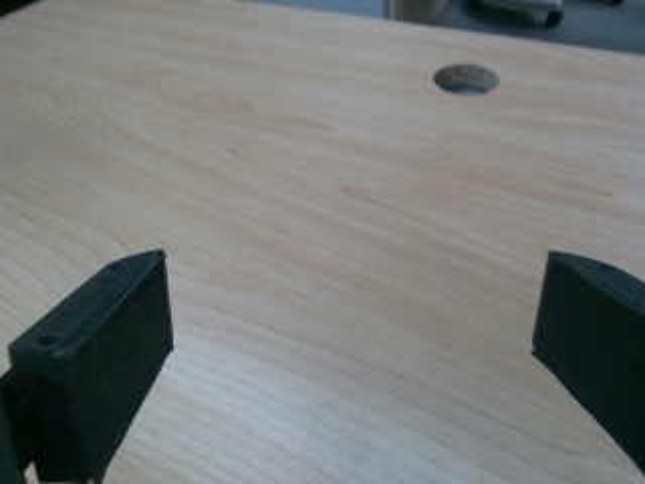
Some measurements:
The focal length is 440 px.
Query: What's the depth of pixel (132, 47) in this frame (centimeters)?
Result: 43.4 cm, roughly.
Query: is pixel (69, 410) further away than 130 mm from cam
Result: Nope.
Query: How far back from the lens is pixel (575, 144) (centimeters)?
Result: It's about 28.1 cm away.
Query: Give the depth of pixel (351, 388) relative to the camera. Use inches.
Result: The camera is 7.3 in from pixel (351, 388).
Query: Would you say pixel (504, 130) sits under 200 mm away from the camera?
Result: Nope.
